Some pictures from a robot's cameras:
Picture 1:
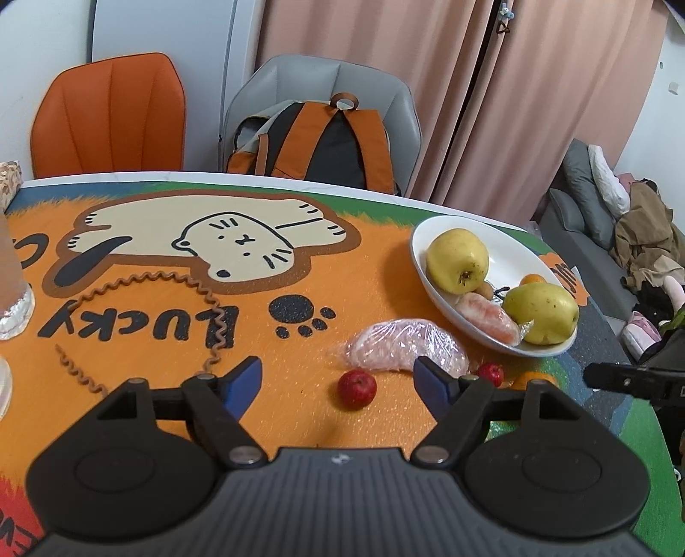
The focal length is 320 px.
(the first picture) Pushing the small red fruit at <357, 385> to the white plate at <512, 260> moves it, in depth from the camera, farther
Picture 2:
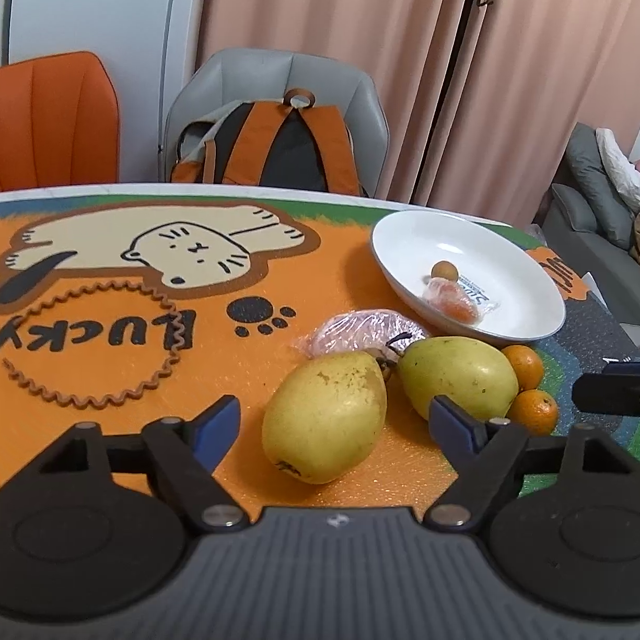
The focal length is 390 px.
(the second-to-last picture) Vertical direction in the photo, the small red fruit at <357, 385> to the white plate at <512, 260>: up.
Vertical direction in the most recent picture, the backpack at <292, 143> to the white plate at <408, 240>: down.
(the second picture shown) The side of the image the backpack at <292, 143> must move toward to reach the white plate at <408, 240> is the right.
